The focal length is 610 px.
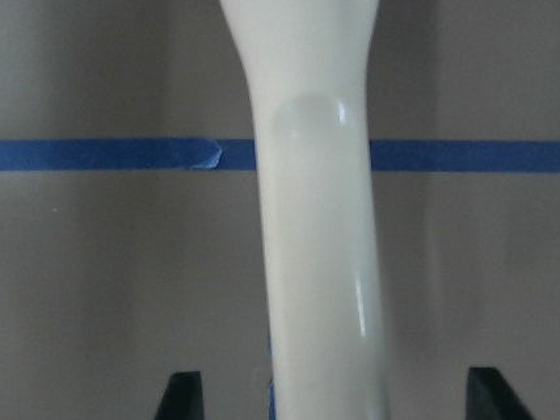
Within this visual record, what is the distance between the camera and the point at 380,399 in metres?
0.129

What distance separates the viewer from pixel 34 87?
0.180 m

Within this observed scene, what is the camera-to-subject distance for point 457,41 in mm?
170

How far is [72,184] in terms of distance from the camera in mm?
191

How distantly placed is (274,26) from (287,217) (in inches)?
1.45

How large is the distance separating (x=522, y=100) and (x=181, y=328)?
13.1 cm

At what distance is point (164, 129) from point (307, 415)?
0.317 ft

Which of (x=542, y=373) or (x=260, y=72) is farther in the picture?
(x=542, y=373)

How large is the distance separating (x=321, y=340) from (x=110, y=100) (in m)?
0.101

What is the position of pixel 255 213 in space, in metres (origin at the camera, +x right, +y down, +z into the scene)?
(-0.008, 0.001, 0.192)

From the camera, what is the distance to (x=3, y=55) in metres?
0.177

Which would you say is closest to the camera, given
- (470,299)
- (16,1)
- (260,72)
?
(260,72)

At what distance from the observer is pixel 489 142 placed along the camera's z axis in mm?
180

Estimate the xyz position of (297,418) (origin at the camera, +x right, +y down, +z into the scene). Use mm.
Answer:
(4, 43, 127)

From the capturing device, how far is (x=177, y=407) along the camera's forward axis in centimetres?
13.5

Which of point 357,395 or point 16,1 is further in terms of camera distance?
point 16,1

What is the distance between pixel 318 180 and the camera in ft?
0.390

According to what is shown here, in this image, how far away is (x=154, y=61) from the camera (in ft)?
0.578

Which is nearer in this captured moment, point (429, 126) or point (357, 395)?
point (357, 395)

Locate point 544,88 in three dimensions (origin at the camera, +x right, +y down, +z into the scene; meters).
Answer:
(0.077, -0.035, 0.174)

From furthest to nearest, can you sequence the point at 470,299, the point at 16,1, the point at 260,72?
the point at 470,299, the point at 16,1, the point at 260,72

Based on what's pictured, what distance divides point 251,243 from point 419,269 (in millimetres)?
55

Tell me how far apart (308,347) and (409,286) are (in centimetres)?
8.3
